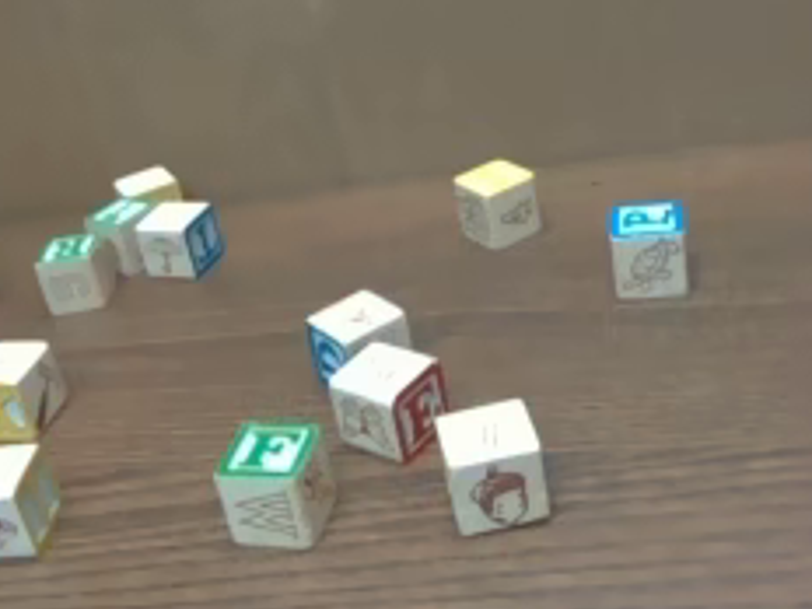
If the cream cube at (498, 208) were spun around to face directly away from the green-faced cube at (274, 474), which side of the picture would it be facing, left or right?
right
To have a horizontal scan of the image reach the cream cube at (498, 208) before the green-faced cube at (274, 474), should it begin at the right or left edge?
right
